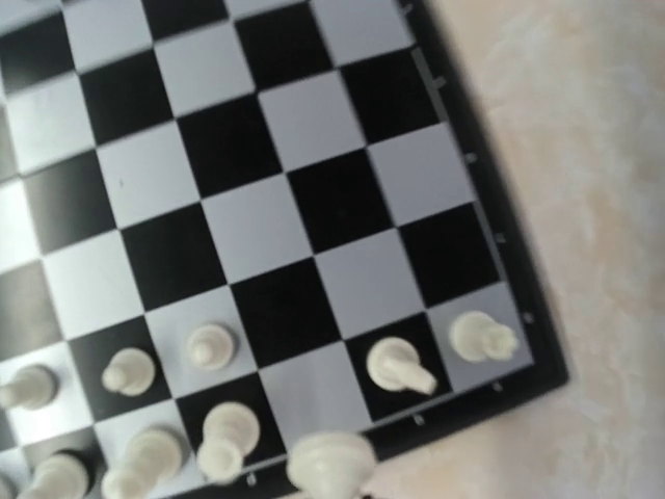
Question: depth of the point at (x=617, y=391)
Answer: Close to 20.7 cm.

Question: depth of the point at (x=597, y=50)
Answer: Close to 22.1 cm.

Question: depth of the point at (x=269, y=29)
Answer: Close to 19.5 cm.

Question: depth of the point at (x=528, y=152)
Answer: Close to 21.3 cm.

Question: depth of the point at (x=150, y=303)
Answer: Close to 18.1 cm.

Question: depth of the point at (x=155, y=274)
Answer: Close to 18.2 cm.

